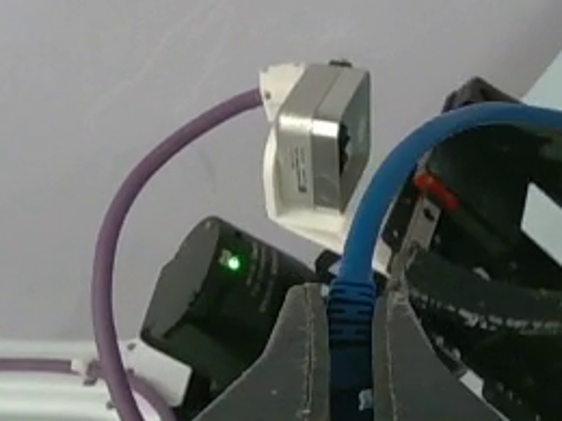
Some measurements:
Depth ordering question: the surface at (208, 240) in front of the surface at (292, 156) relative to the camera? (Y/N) N
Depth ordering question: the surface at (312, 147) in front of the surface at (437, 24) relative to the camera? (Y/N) Y
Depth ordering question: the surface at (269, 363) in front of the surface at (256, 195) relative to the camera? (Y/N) Y
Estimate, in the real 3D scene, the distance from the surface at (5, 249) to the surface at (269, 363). Estimated: 72.4cm.
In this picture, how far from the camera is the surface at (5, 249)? It's about 78.7cm away.
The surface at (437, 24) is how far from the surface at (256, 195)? 26.6cm
